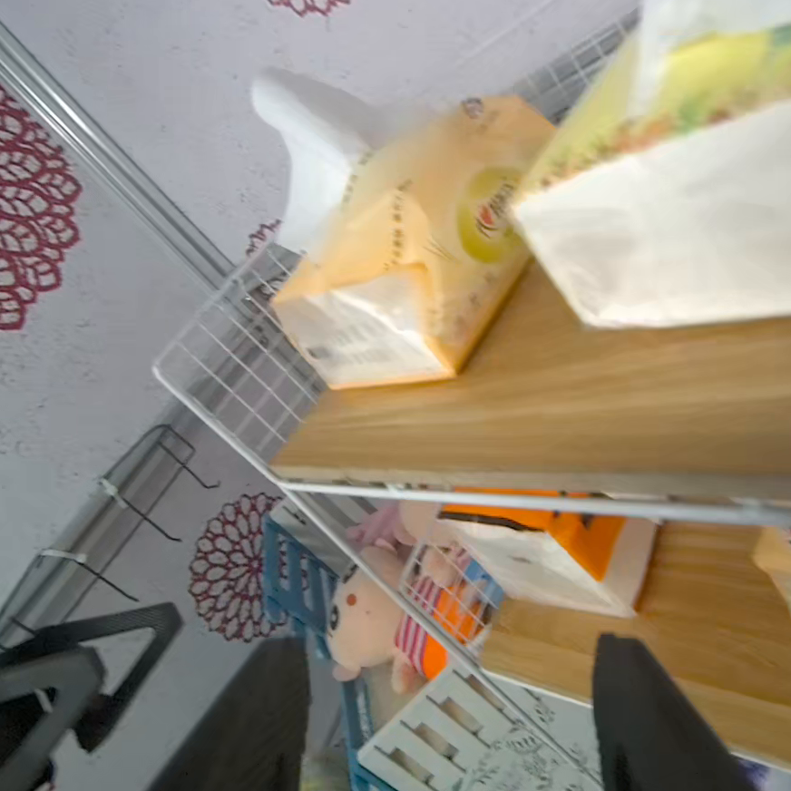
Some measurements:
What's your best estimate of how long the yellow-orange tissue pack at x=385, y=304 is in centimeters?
15.0
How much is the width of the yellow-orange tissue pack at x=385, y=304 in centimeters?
7.7
